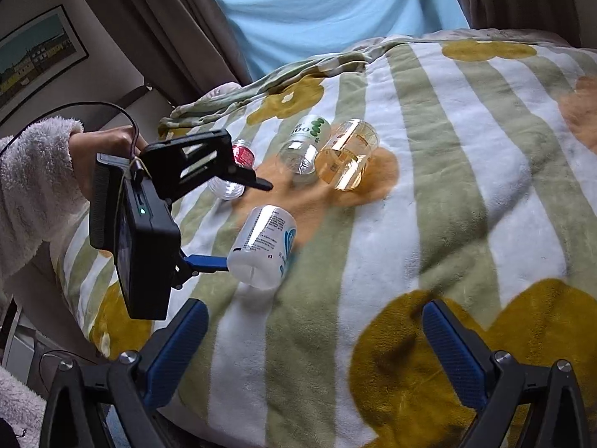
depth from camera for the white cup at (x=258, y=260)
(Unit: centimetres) 23.7 cm
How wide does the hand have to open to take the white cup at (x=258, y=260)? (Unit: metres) 0.056 m
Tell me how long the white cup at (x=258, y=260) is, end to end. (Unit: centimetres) 8.6 cm
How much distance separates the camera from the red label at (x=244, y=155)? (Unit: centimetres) 44.2 cm
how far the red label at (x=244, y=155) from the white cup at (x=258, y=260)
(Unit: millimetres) 271 mm
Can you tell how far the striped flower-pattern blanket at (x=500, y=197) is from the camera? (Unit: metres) 0.207 m
